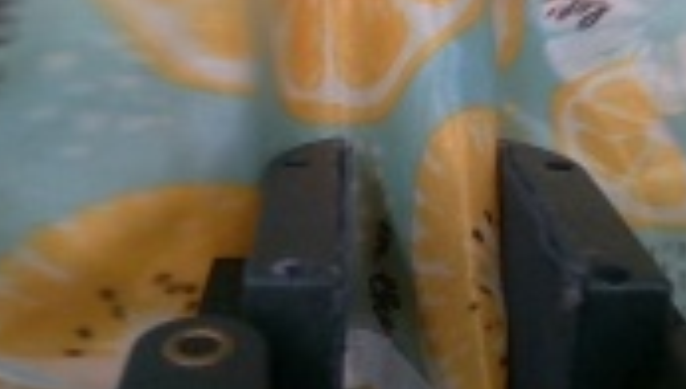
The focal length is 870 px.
closer to camera: point [53, 5] or point [584, 363]? Answer: point [584, 363]
closer to camera: point [656, 347] or point [196, 192]? Answer: point [656, 347]
Now find how far point [477, 291] is from point [545, 228]. In centimetres, please. Answer: 1.4
what depth is point [41, 53] at
In centimetres, please. Answer: 9.5
What's the camera depth reading for point [545, 228]? In centimetres, please. Answer: 8.2
Could you work out the distance between point [584, 363] and point [196, 192]? In centimetres, please. Answer: 4.9
depth of point [477, 291]
In centimetres, please. Answer: 9.3
